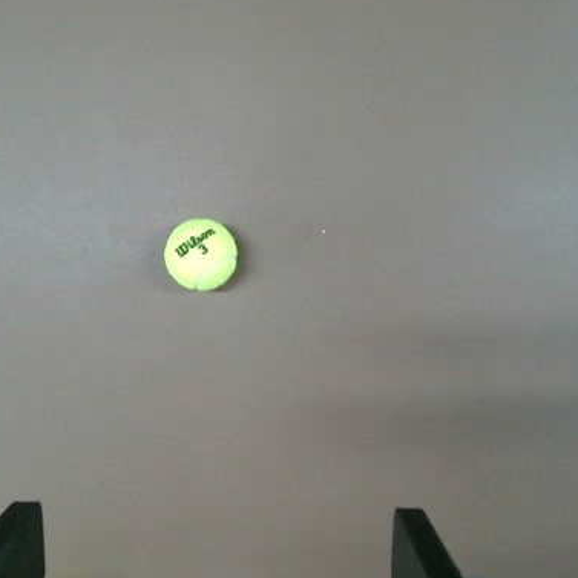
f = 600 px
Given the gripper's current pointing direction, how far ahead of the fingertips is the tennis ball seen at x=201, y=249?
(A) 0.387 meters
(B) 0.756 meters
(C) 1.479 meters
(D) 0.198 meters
(A) 0.387 meters

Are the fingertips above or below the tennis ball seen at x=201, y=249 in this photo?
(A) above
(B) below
(B) below

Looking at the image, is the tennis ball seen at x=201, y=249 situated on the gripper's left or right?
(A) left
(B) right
(A) left

